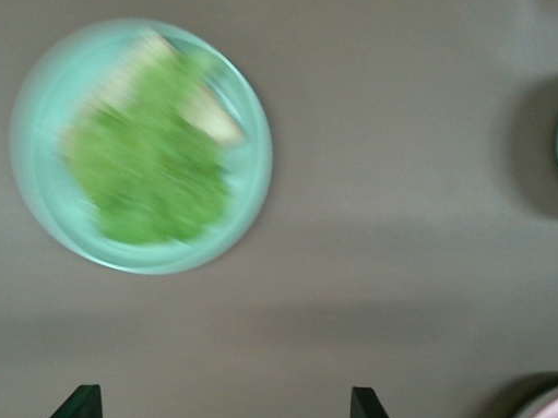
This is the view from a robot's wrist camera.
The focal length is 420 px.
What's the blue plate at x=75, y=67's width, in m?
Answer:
around 0.220 m
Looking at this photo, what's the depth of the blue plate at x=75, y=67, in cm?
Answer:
around 34.1 cm
